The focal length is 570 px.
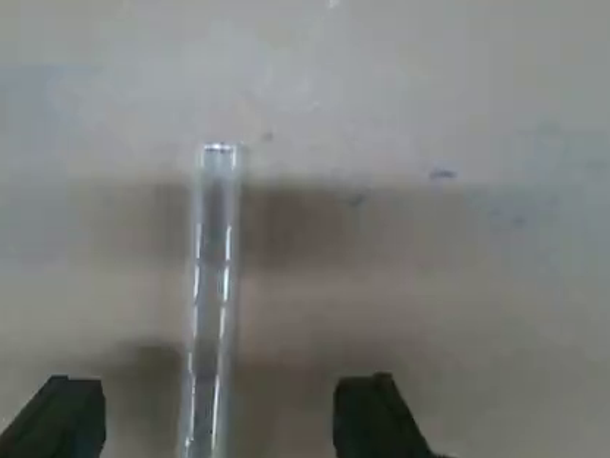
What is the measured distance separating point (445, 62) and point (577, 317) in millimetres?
102

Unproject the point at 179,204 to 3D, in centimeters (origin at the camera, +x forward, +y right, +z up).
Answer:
(19.7, -4.4, 0.9)

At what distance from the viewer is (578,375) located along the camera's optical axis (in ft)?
0.701

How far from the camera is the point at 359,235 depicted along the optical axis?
0.663ft

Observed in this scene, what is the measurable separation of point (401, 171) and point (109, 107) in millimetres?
104

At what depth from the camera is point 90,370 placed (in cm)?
20.2

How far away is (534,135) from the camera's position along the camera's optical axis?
7.93 inches

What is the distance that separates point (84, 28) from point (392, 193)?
0.396 ft

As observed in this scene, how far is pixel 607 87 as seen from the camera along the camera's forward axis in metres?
0.201

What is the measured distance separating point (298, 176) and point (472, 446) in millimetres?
118

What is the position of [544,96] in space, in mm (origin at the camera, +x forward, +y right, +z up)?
(200, 82, 46)

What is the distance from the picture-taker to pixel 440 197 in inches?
7.96

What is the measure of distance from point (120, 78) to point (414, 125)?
0.103 m

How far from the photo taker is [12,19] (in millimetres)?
185

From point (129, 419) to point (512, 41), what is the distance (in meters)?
0.190

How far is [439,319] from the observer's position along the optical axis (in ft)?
0.681

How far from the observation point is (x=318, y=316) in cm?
20.5

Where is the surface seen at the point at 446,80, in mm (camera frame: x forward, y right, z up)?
(197, 48, 51)
